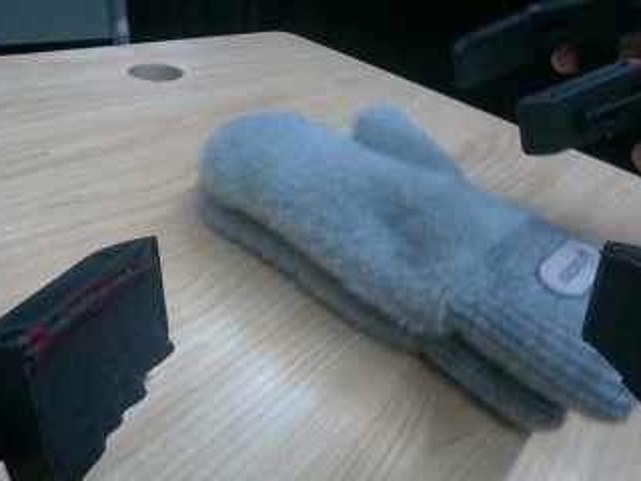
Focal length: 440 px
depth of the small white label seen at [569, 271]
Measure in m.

0.16 meters

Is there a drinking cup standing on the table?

No, there is not.

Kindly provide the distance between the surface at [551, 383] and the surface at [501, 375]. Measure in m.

0.02 meters

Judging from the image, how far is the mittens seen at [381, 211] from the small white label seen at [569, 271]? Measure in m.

0.08 meters

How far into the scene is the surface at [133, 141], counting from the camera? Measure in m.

0.31 meters

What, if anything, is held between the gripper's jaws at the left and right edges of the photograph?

The jaws are open and do not appear to be holding anything.

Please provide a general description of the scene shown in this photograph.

A pair of fuzzy grey mittens with ribbed cuffs lies stacked on a table with a light wood-grain surface. Dark gripper parts are visible at the edges of the view, and there is a round hole in the tabletop. The background beyond the table is mostly dark.

